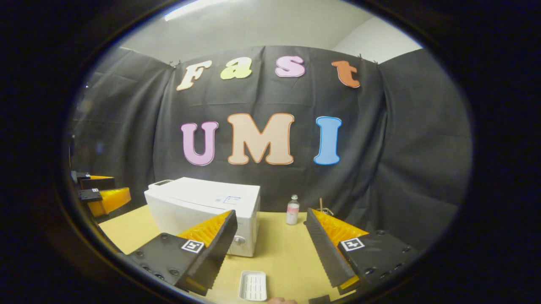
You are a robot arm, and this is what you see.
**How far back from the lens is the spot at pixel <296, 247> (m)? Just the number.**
0.44

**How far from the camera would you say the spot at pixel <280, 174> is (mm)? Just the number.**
748

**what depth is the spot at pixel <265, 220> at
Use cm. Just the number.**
67

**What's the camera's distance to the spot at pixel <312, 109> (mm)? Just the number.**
694

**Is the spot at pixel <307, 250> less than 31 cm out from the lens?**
no

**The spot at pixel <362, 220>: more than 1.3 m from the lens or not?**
no

